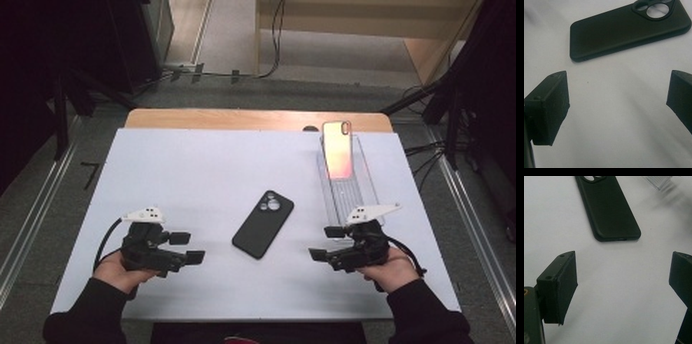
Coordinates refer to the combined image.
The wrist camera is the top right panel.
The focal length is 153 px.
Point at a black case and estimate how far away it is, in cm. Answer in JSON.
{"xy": [630, 29], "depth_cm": 20.4}
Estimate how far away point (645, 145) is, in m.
0.145
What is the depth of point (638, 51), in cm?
19.6
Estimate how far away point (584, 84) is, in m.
0.196
